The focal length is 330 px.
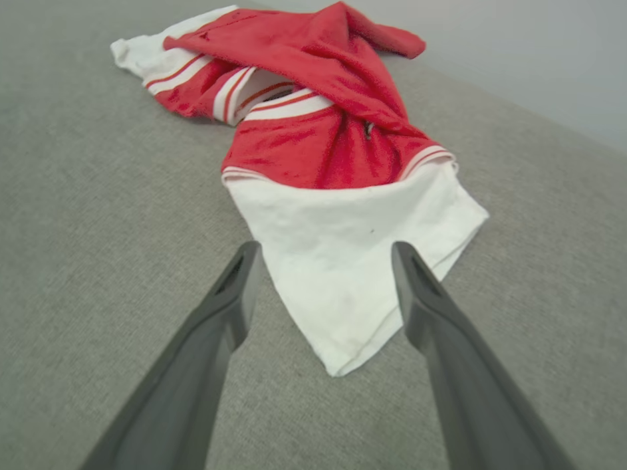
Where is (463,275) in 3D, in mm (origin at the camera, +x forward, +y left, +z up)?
(198, -93, -25)

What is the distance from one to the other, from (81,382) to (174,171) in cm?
13.8

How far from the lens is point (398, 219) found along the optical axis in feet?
0.641

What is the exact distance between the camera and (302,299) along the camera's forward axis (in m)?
0.180

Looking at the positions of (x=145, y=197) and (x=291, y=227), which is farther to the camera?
(x=145, y=197)

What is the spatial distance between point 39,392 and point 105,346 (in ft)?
0.122

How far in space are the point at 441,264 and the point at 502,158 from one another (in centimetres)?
13.5

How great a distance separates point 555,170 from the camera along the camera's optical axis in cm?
26.7

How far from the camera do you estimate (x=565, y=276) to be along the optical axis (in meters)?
0.204

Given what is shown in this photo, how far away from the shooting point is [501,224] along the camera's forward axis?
22.3 centimetres

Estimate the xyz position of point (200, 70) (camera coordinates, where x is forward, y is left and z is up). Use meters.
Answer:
(0.273, 0.096, 0.140)

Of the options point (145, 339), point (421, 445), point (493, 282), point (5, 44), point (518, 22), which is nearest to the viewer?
point (421, 445)

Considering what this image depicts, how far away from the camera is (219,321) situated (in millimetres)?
78

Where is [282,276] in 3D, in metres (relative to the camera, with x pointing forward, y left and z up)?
(0.185, 0.017, -0.024)

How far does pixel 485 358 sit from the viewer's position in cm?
6.7

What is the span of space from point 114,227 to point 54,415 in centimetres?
10.6

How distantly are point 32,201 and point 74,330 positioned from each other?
10.2 cm

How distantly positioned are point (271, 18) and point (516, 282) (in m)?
0.324

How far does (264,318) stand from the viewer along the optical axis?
7.03 inches

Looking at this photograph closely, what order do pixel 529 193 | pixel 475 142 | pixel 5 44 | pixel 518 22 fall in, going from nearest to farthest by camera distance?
1. pixel 529 193
2. pixel 475 142
3. pixel 5 44
4. pixel 518 22

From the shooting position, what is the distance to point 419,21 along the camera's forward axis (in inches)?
18.70

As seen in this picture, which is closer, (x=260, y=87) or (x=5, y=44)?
(x=260, y=87)

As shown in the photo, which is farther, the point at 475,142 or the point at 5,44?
the point at 5,44
